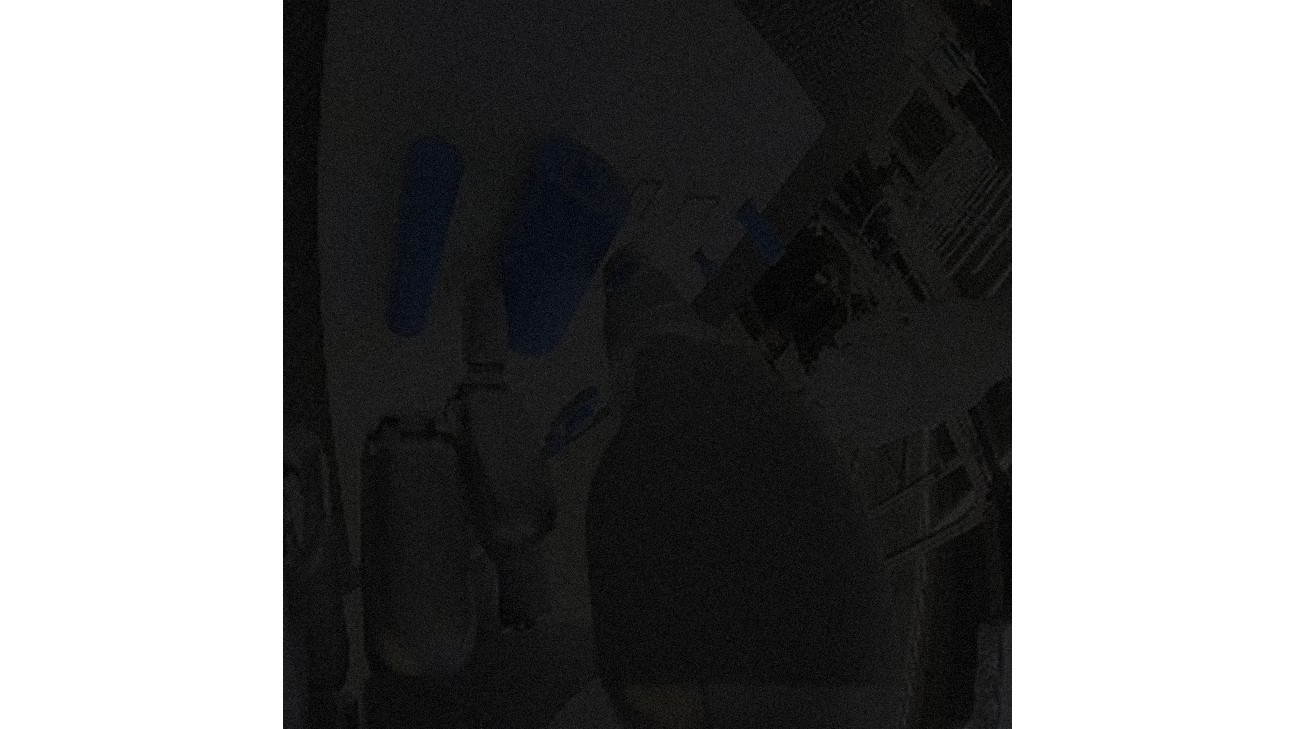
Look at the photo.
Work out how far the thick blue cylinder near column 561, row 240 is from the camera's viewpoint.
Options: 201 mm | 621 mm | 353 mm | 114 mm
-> 114 mm
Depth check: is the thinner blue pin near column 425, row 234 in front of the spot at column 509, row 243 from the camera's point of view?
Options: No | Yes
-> Yes
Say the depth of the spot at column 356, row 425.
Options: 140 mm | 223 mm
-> 140 mm
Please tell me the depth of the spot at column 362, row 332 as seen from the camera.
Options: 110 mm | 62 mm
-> 110 mm
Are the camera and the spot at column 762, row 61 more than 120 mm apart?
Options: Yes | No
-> Yes
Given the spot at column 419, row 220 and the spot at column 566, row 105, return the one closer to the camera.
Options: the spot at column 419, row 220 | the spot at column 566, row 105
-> the spot at column 419, row 220
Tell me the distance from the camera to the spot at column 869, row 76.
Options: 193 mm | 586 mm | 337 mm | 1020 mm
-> 337 mm
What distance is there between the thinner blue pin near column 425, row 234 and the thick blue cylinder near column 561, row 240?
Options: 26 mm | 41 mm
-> 41 mm
